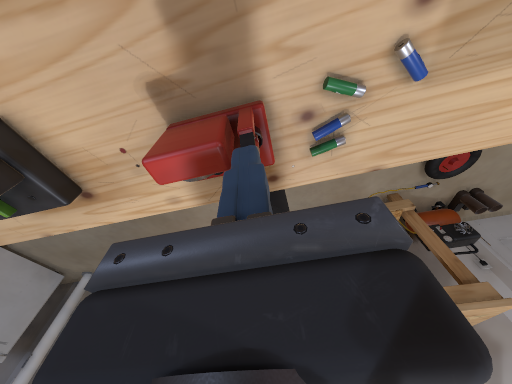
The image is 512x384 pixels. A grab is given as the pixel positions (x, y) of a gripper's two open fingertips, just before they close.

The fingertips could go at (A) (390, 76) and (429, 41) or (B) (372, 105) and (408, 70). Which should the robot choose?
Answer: A

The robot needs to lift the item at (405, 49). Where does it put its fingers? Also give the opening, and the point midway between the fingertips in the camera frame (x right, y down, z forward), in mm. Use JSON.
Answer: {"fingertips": [[392, 75], [426, 43]], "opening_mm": 37, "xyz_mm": [172, -148, 205]}

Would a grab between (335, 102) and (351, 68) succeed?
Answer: Yes

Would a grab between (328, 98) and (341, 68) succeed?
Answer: Yes

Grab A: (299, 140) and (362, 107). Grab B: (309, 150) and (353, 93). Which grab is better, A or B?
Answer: A

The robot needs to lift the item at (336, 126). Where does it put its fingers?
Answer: [[298, 138], [362, 111]]

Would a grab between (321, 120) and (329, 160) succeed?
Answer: No

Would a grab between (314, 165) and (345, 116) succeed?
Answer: No

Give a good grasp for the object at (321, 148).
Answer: [[298, 155], [356, 131]]

